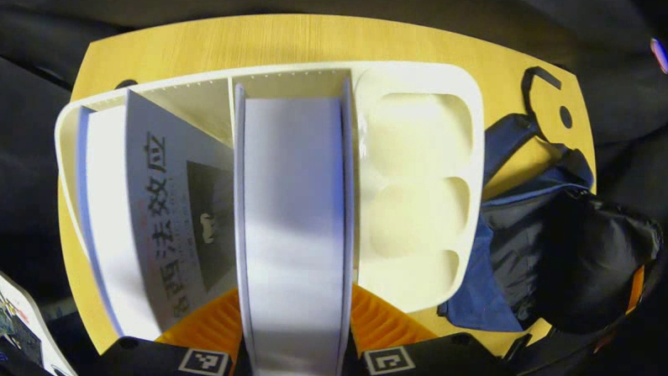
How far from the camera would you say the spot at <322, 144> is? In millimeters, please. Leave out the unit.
95
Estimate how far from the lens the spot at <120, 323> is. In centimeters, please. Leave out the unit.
8.6
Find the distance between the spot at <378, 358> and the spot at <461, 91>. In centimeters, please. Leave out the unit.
18.2
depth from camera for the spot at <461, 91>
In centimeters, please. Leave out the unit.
16.1
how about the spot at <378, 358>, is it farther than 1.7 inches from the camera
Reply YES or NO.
YES
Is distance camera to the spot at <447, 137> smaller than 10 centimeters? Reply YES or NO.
NO
